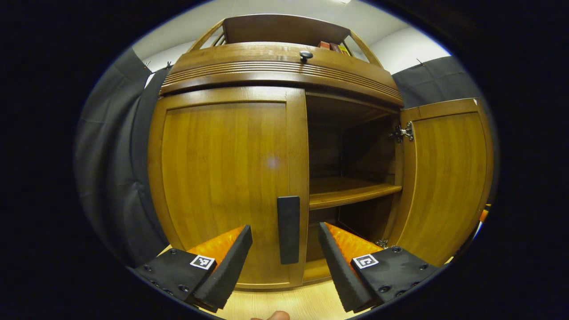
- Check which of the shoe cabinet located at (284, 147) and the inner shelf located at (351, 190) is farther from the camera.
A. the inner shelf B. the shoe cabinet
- A
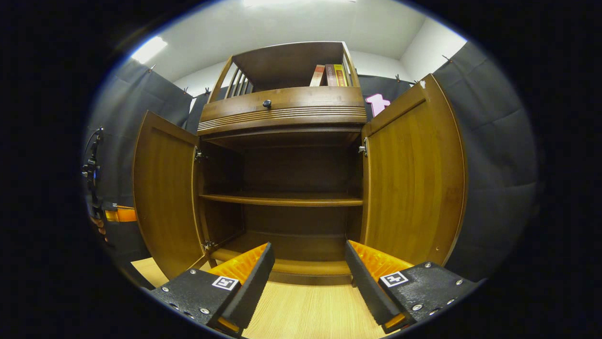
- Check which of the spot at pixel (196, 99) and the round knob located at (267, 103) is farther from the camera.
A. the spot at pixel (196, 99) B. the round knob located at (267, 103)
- A
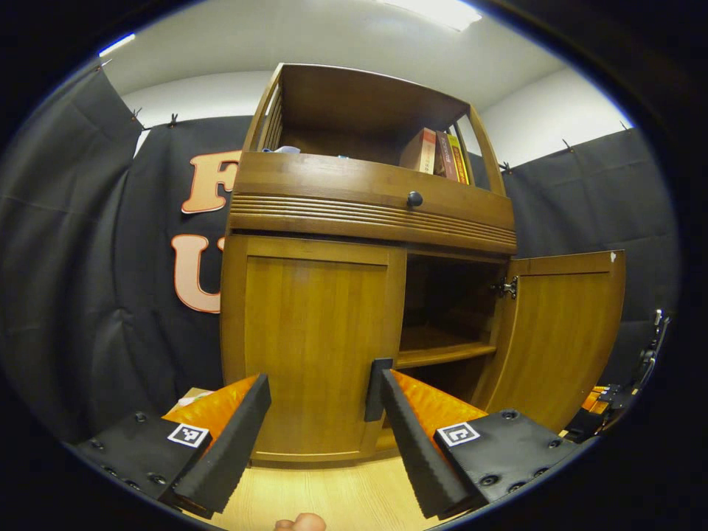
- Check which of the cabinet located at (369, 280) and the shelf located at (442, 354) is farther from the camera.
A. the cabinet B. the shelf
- B
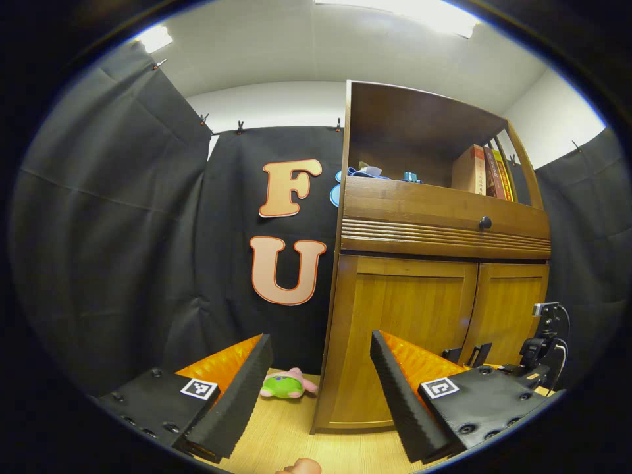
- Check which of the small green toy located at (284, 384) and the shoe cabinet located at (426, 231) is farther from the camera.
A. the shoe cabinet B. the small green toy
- B
